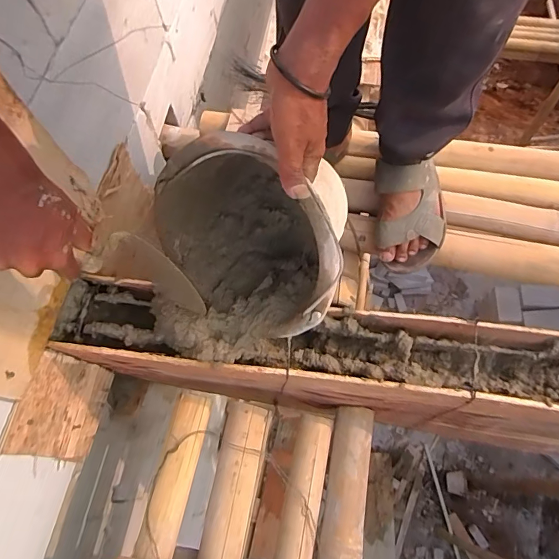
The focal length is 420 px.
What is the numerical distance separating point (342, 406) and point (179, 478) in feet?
0.87

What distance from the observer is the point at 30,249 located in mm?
358

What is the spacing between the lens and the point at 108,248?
46.3 cm

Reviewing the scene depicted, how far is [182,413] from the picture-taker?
25.30 inches

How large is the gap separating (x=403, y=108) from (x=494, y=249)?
0.31 metres

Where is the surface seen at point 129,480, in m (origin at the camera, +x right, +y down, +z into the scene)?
(-0.339, 0.453, 0.958)

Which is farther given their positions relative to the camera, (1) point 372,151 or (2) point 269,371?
(1) point 372,151

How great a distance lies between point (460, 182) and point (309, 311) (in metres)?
0.43

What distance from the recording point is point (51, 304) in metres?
0.58

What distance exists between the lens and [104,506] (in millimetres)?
871

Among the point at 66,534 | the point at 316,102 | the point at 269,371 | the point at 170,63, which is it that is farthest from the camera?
the point at 170,63

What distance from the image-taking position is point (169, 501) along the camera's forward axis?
601 millimetres

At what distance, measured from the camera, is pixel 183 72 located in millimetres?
963

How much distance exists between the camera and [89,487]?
0.82 meters

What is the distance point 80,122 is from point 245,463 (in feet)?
1.80

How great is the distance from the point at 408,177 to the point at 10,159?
0.51m

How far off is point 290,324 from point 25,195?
312 millimetres

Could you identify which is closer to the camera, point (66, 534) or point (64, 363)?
point (64, 363)

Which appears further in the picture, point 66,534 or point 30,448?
point 66,534

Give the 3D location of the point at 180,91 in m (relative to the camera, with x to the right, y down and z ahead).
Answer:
(-0.225, -0.425, 0.960)

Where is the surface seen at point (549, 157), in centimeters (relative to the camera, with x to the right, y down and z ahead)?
(48.5, -21.9, 76.2)

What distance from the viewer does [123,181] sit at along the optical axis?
74.0 centimetres

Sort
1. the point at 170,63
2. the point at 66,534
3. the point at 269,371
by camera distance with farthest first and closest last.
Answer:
the point at 170,63
the point at 66,534
the point at 269,371
